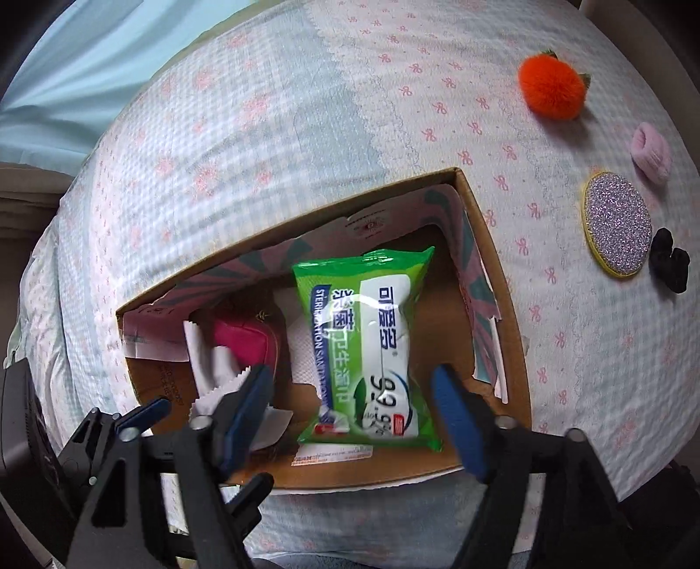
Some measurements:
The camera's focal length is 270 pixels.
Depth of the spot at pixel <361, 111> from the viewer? 22.3 centimeters
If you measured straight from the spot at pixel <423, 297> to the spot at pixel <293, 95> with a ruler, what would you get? 26.5 centimeters
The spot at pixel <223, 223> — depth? 26.4 centimeters
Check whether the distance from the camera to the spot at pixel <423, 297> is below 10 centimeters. No
